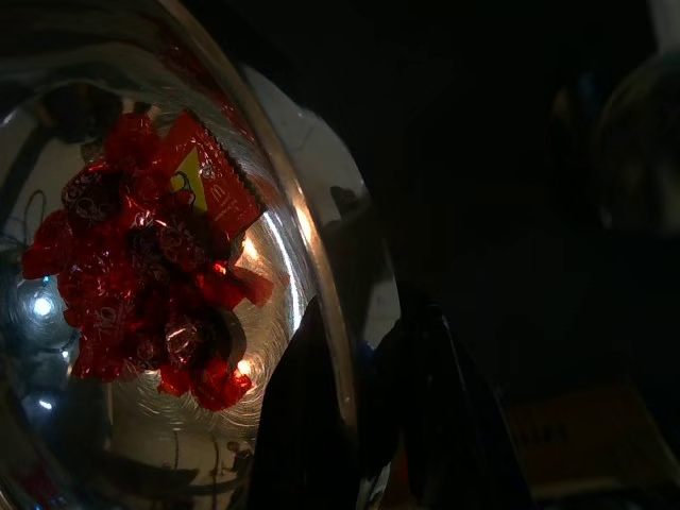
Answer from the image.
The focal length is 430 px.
<question>Which is closest to the camera between the surface at 81,350 and the shiny metal bowl at pixel 309,238?</question>
<answer>shiny metal bowl at pixel 309,238</answer>
<question>Distance between the surface at 247,71 and the shiny metal bowl at pixel 309,238 please
Report lengths in inches. Number only.</question>
<answer>1.0</answer>
<question>Need depth of the surface at 247,71 from the camera. Report lengths in inches. Number only.</question>
<answer>2.5</answer>
<question>Kindly provide the distance between the surface at 138,261 and the surface at 251,320. Report lengths in inches. Number only.</question>
<answer>1.7</answer>
<question>Can you measure the surface at 218,320 to the surface at 81,350? Report lengths in inches. Number only.</question>
<answer>2.6</answer>
<question>Camera-to-surface at 146,123 range? Report lengths in inches. Number only.</question>
<answer>5.4</answer>
<question>How far is the surface at 218,320 from me, looking through this camera? Report lengths in inches. Number only.</question>
<answer>5.7</answer>
